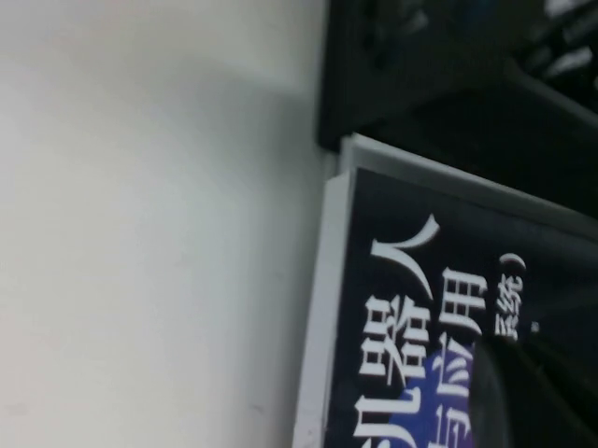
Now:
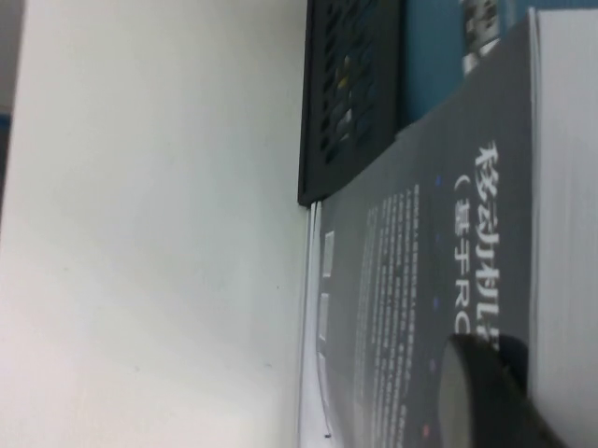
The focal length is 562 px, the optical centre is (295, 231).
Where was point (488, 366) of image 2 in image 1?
on the gripper
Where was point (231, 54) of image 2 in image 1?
out of view
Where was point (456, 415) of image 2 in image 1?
on the gripper
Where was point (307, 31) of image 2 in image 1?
out of view
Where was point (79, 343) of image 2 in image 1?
out of view
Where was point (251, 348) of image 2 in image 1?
[220, 367]
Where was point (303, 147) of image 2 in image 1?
[325, 54]
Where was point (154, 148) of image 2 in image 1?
[82, 13]
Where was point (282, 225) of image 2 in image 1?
[282, 174]
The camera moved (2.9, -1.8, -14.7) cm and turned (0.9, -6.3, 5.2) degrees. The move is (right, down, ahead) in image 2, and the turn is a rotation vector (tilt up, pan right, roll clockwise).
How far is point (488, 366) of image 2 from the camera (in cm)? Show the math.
In image 1: it moves with the camera, so can't triangulate
Estimated depth ~ 9.5 cm
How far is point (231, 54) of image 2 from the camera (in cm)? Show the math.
In image 1: out of view, so can't triangulate
Estimated depth ~ 41.1 cm
